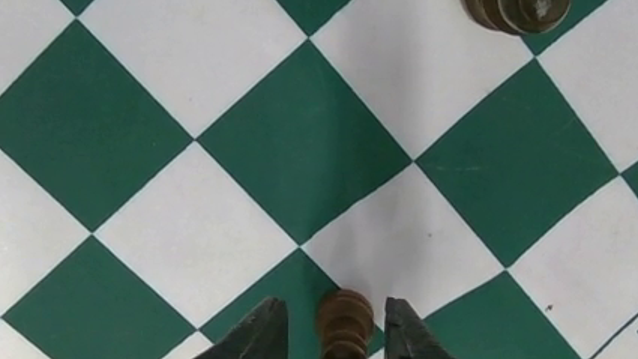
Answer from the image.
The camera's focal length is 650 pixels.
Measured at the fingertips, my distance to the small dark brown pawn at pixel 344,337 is 1 cm.
